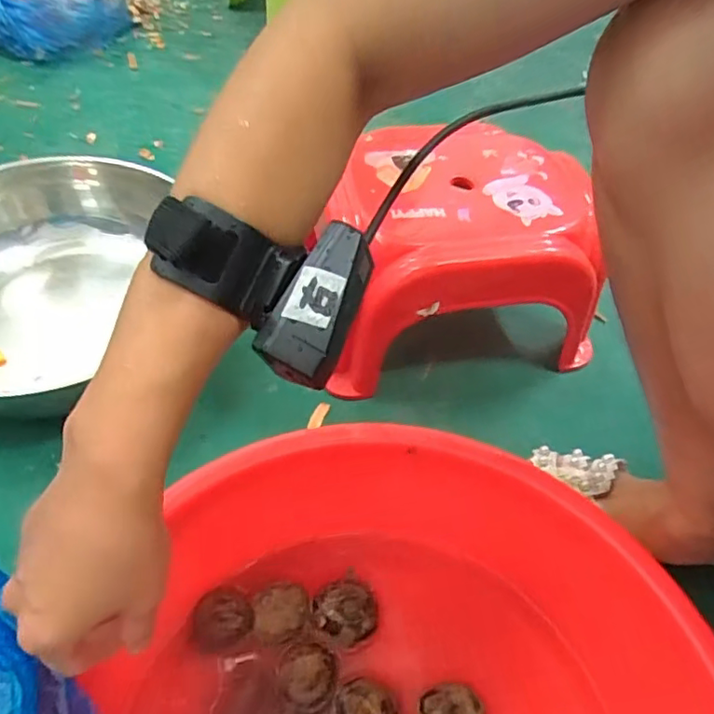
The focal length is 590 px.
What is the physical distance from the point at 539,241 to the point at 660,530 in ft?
0.794

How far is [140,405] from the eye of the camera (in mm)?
231

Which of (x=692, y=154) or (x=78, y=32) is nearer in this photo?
(x=692, y=154)

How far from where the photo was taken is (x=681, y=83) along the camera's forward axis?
0.192m

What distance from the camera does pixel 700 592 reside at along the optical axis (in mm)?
470

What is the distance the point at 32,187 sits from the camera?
55.8 cm

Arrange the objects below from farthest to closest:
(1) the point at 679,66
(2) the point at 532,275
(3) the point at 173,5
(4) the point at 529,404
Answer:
(3) the point at 173,5, (4) the point at 529,404, (2) the point at 532,275, (1) the point at 679,66

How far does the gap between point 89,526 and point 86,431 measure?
0.037 metres

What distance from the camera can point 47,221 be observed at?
0.601 metres

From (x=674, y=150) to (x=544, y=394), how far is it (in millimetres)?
398

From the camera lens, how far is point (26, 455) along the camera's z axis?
0.514m

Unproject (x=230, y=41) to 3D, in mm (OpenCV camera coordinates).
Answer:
(-210, -524, 981)

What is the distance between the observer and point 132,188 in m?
0.618

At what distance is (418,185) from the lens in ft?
1.741

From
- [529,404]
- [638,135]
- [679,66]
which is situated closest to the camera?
[679,66]

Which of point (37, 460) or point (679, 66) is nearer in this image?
point (679, 66)

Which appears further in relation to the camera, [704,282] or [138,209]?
[138,209]

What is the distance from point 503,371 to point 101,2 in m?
0.860

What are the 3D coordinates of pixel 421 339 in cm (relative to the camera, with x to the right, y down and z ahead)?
(6.7, -1.8, 61.1)

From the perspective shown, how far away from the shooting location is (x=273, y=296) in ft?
0.830

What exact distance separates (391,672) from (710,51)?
1.409ft

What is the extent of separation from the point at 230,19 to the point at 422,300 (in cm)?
79.3

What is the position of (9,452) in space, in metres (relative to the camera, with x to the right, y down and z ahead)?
(-0.303, 0.083, 0.516)
